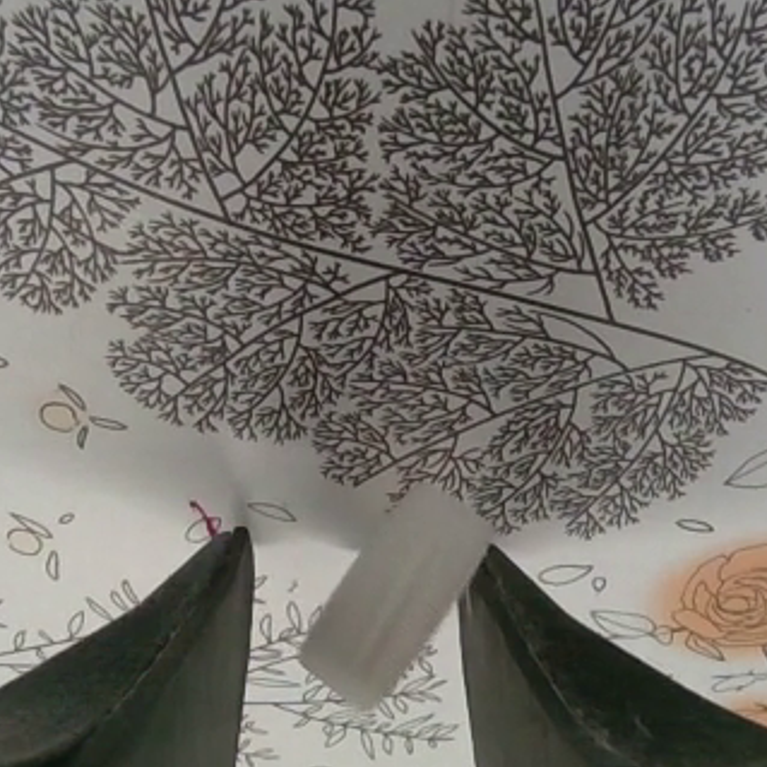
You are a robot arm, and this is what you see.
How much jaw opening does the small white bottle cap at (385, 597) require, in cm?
approximately 1.5 centimeters
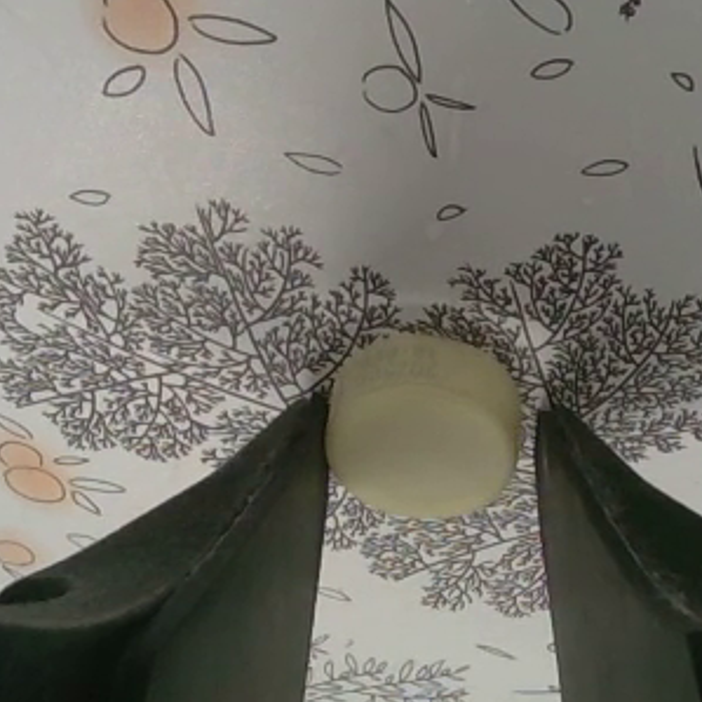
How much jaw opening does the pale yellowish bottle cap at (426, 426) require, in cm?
approximately 2.8 centimeters
